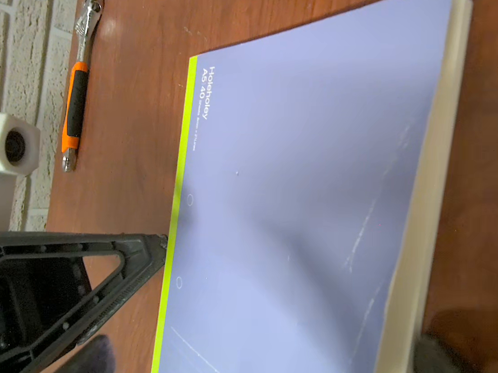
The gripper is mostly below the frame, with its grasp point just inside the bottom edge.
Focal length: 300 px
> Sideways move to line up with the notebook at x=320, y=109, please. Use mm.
21 right
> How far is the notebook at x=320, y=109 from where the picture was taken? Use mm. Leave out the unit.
125
